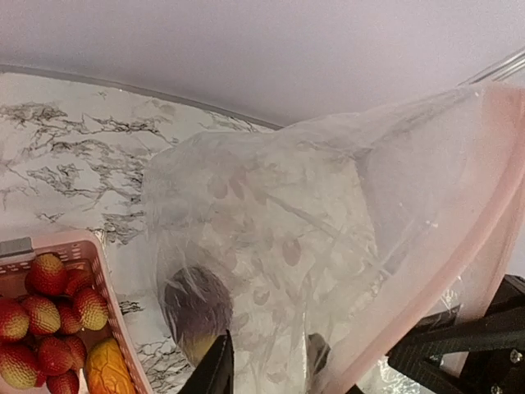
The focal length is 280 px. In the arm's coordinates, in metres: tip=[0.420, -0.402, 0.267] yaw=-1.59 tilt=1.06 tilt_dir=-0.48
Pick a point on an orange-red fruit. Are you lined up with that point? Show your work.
Orange-red fruit: pixel (90, 304)
Going straight down, the gripper lands at: (134, 328)
Error right in the image ≈ -0.057 m
Error up in the image ≈ 0.017 m
Image right, in the arm's axes = (cos(yaw), sin(yaw)) = (cos(-1.59), sin(-1.59)) = (-0.019, -1.000)
Image up, in the arm's axes = (-sin(yaw), cos(yaw)) = (1.000, -0.019)
Move = error right · image right + error up · image up = -0.057 · (-0.019, -1.000) + 0.017 · (1.000, -0.019) = (0.018, 0.057) m
New position = tip + move = (0.420, -0.402) + (0.018, 0.057) = (0.438, -0.345) m
Length of the move = √(0.018² + 0.057²) = 0.060 m
Lined up (within 0.02 m)? 0.060 ≥ 0.02, so no
